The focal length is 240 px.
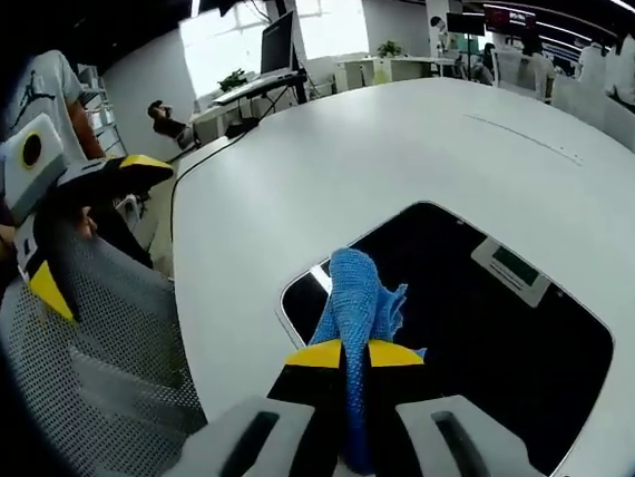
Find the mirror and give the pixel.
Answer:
(496, 344)

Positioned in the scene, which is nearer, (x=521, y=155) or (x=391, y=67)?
(x=521, y=155)

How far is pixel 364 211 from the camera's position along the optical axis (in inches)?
8.39

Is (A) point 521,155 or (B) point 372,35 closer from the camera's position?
(A) point 521,155

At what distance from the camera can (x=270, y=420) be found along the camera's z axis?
5.3cm

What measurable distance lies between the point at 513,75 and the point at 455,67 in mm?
2341

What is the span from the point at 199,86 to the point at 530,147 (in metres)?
4.581

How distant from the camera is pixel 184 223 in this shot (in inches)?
11.37

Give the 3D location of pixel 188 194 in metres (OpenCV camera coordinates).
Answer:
(-0.222, -0.074, 0.355)

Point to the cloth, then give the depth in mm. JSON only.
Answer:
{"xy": [355, 294], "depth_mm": 115}

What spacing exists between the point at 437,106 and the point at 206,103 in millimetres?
2441

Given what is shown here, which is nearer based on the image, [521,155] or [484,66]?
[521,155]

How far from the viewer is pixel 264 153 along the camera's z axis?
38.8cm

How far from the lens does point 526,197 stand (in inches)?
6.79

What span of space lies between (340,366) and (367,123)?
0.419m

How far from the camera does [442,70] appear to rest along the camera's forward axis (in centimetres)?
263.3

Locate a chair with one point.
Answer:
[95, 354]

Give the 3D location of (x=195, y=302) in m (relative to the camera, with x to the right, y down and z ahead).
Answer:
(-0.110, 0.056, 0.184)

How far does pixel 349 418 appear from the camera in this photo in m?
0.070

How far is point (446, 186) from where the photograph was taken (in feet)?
0.696
